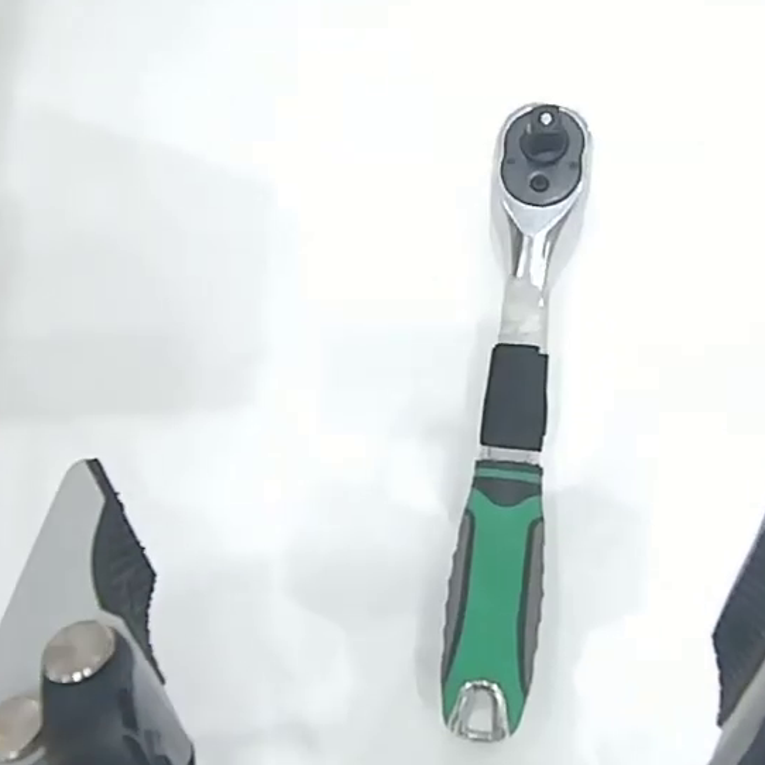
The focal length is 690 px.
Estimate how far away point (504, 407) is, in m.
0.218
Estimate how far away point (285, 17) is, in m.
0.254
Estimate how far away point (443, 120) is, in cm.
24.6
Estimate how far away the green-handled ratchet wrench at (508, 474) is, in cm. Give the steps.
Real size: about 20.2 cm
Edge pixels: (479, 739), (550, 105)
Size in the image = sqrt((550 - 479)^2 + (739 - 105)^2) = 638 px
Depth = focal length * real size / size in the image = 690 * 20.2 / 638 = 21.8 cm
